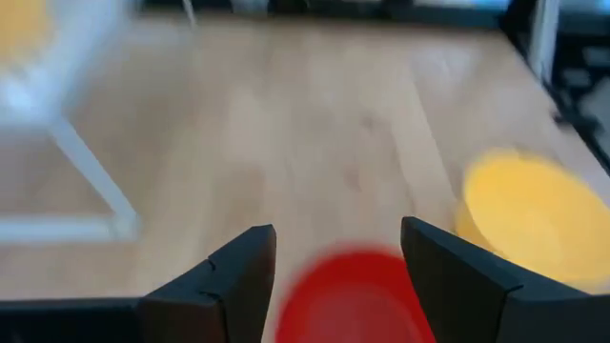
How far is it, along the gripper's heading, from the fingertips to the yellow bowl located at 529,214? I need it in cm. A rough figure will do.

16

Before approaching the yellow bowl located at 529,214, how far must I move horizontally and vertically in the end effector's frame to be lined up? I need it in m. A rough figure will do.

right 0.20; down 0.08

